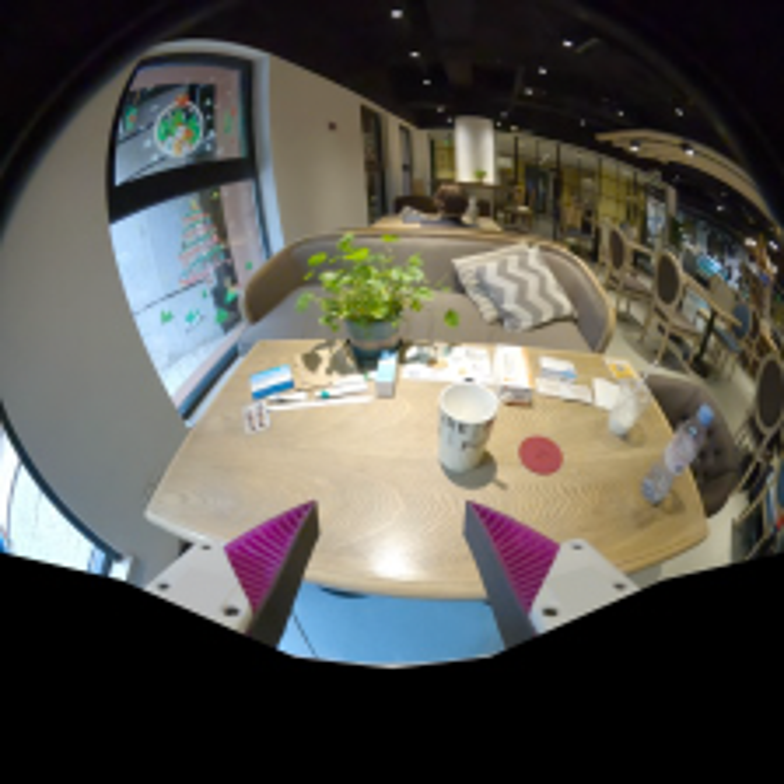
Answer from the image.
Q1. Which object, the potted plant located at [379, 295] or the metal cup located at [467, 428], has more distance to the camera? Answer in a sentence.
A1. Between the potted plant located at [379, 295] and the metal cup located at [467, 428], the object deeper in the scene is the potted plant.

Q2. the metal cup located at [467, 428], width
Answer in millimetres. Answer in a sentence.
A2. The span of the metal cup located at [467, 428] from edge to edge is 78 millimetres.

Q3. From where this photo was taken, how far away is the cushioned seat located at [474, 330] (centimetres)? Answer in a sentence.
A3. Relative to the camera, the cushioned seat located at [474, 330] sits at a depth of 129.8 centimetres.

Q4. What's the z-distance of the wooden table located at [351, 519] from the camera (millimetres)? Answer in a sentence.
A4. The wooden table located at [351, 519] is at a depth of 443 millimetres.

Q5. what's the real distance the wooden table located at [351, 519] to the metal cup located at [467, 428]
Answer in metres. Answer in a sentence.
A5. The segment joining the wooden table located at [351, 519] and the metal cup located at [467, 428] has a length of 0.225 metres.

